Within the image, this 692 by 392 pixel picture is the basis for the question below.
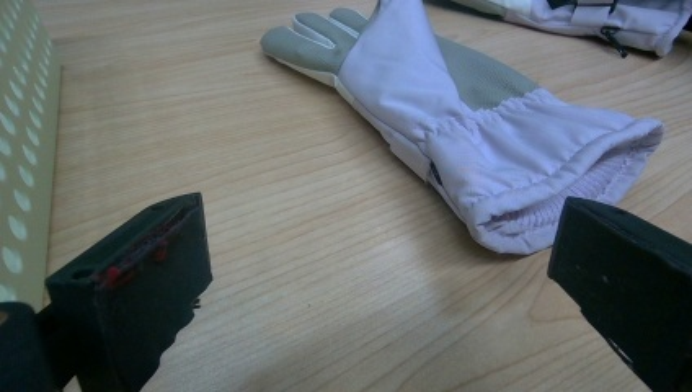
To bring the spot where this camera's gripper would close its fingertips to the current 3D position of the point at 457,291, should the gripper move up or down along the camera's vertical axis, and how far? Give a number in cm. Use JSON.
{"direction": "down", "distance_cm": 2.9}

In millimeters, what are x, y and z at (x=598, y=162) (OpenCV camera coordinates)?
(114, -15, 159)

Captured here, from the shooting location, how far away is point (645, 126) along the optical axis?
0.503 ft

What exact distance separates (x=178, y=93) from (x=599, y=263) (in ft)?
0.796

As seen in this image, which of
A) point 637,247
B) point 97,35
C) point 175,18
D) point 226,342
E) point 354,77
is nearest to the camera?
point 637,247

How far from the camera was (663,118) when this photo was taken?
0.229m

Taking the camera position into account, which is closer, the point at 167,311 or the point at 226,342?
the point at 167,311

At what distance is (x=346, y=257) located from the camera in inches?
5.79

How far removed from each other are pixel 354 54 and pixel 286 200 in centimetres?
9.6

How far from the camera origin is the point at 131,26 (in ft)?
1.020

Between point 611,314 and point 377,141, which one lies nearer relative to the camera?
point 611,314

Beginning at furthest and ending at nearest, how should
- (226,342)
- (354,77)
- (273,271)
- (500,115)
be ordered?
(354,77)
(500,115)
(273,271)
(226,342)

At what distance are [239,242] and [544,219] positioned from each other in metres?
0.129

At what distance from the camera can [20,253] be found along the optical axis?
0.121 meters

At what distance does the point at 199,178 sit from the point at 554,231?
0.542ft

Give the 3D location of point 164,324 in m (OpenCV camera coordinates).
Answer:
(-0.036, 0.025, 0.070)

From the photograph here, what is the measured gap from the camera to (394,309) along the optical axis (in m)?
0.131

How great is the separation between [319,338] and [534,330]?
77 mm

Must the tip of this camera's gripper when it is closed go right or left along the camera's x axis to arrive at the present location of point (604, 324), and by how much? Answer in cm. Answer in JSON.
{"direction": "right", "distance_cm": 4.6}

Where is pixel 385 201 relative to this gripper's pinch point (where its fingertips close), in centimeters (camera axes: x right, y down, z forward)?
(0.9, -0.5, 5.6)

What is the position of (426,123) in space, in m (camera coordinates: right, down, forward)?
(0.037, -0.033, 0.162)

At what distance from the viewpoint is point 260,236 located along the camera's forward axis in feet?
0.502

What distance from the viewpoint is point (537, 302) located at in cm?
13.4

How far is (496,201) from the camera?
136 mm

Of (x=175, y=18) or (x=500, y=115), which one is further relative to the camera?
(x=175, y=18)

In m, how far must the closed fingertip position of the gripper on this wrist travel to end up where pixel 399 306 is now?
0.040

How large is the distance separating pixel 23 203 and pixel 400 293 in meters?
0.148
